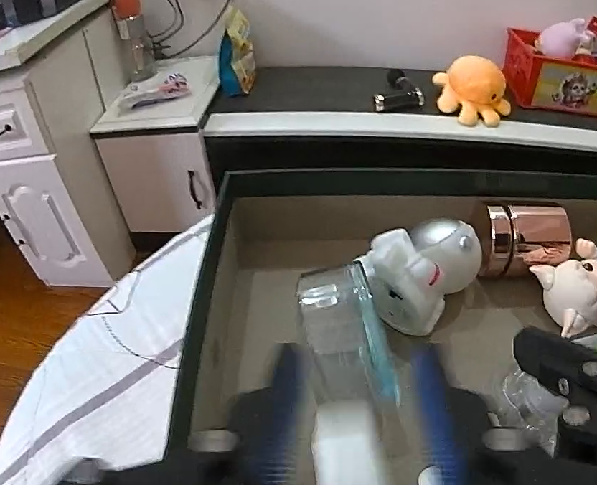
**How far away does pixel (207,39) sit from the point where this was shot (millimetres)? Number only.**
1173

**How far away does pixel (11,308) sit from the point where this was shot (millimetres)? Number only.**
1156

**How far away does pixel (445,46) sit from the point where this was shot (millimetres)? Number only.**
1134

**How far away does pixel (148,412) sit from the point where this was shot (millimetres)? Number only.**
208

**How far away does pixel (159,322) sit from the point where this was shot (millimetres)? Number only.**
248

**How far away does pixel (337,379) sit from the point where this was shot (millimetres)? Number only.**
169

